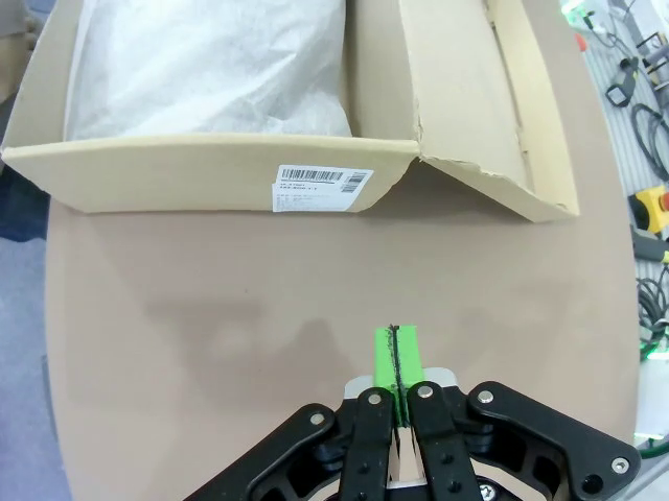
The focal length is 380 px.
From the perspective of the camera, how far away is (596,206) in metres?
0.359

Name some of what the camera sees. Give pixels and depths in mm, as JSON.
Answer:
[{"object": "small white barcode label", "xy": [322, 188], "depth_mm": 216}]

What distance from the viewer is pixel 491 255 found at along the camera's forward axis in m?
0.314

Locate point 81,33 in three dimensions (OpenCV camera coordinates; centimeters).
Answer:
(-16.5, -14.4, 17.4)

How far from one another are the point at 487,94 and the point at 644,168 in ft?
1.970

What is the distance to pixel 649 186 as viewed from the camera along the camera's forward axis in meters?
0.581

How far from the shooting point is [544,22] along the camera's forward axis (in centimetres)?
39.3

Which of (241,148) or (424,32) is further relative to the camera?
(424,32)

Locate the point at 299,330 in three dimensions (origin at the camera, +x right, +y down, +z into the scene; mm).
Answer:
(-26, 53, 268)

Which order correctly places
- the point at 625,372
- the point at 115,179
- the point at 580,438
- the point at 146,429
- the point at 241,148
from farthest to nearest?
the point at 625,372
the point at 146,429
the point at 115,179
the point at 241,148
the point at 580,438

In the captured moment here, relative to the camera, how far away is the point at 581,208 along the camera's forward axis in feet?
1.154

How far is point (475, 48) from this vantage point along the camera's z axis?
10.96 inches

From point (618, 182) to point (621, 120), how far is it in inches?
14.27

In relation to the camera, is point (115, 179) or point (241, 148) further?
point (115, 179)

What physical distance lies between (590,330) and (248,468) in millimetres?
382

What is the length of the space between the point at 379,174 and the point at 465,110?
84 millimetres

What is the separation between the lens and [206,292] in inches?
10.14

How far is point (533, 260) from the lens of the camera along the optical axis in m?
0.324
